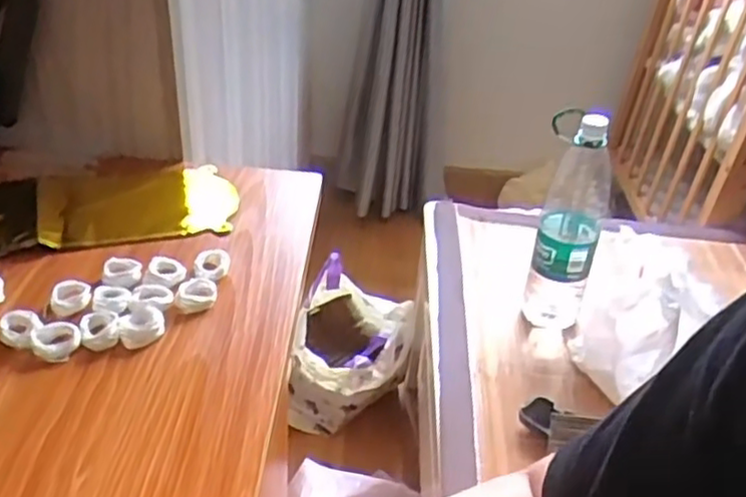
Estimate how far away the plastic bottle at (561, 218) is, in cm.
101.8
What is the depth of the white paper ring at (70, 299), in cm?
51.8
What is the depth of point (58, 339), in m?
0.475
